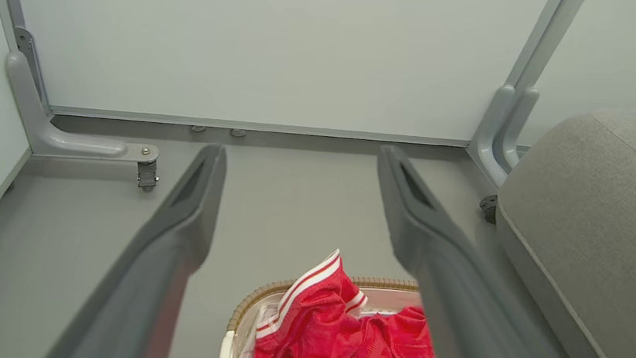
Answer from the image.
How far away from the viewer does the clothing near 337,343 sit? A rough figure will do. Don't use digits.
forty-three centimetres
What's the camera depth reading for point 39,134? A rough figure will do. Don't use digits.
fifty-nine centimetres
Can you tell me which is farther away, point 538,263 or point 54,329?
point 538,263
